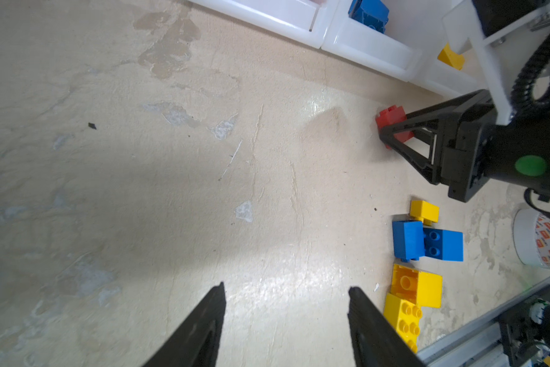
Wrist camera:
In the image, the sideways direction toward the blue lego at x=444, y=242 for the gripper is right.
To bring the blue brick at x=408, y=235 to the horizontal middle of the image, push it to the left.
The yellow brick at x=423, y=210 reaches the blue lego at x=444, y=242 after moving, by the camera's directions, 1.3 centimetres to the right, 3.2 centimetres down and 1.6 centimetres back.
